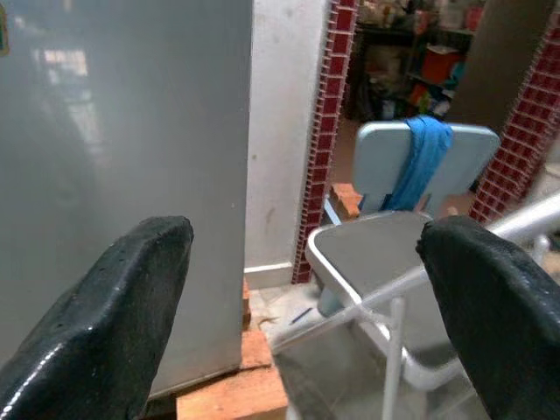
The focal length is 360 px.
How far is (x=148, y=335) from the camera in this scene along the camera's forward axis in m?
0.07

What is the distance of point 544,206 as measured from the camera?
37.7 centimetres

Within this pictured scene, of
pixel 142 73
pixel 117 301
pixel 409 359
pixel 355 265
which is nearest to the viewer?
pixel 117 301

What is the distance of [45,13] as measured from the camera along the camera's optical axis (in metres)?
0.30

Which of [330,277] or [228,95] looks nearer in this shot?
[228,95]

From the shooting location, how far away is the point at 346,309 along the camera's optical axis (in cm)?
61.5

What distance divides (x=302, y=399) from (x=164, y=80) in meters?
0.84

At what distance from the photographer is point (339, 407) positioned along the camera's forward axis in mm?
888

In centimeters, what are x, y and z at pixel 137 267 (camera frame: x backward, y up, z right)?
(-6.9, -1.2, -2.8)

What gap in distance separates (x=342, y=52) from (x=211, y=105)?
0.58 meters

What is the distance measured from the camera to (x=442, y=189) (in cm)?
90.2

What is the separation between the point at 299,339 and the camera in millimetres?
773

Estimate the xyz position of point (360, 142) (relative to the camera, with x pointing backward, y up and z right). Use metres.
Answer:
(-0.801, 0.143, 0.181)

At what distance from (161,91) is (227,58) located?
0.262 feet

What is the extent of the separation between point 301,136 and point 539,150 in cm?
99.4

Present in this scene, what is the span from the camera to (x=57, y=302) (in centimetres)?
6.3

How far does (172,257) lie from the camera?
0.09 metres

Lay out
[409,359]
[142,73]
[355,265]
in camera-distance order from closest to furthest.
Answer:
[142,73], [409,359], [355,265]

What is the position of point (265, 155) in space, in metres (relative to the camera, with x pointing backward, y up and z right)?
(-0.949, 0.134, -0.040)

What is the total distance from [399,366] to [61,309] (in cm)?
58.7

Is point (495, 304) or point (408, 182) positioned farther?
point (408, 182)

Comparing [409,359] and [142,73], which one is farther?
[409,359]

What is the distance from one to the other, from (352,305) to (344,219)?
0.41 metres
